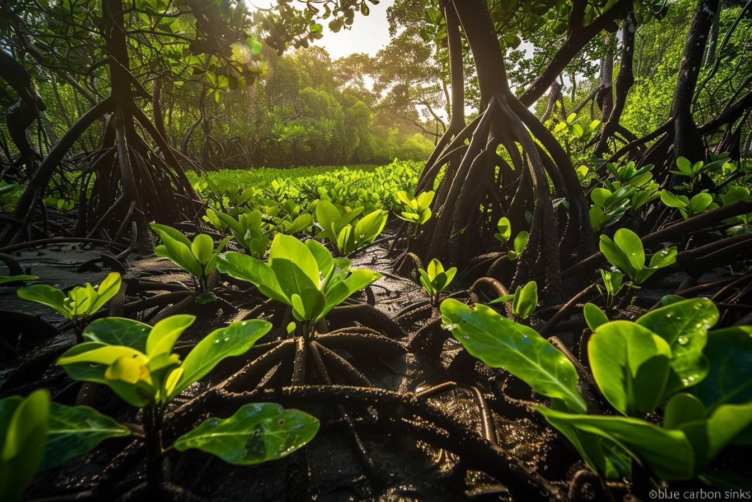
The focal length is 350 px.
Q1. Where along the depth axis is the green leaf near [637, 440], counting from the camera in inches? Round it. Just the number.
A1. 10

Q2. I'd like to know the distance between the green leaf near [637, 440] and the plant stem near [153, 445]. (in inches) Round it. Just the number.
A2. 17

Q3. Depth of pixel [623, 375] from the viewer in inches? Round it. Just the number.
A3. 12

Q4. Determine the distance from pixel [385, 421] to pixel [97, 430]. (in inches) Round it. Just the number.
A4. 13

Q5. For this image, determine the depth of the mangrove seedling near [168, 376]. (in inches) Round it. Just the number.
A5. 14

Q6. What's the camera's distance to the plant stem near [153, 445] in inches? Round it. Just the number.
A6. 14

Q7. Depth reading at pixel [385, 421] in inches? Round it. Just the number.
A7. 19

